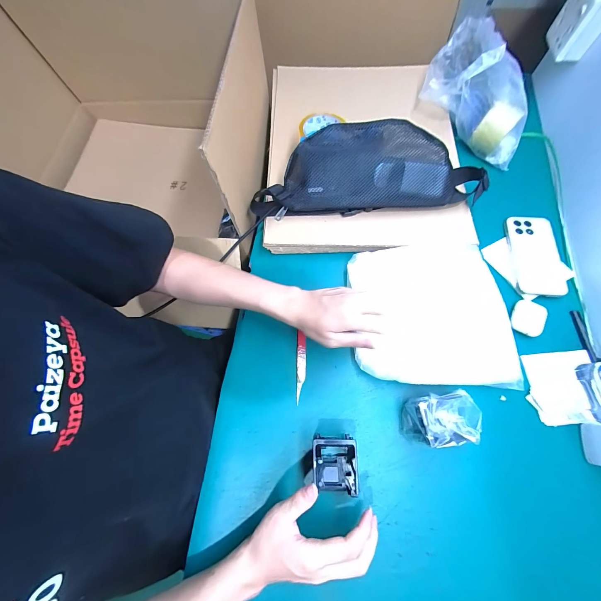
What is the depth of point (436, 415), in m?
0.352
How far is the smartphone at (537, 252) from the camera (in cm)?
48.8
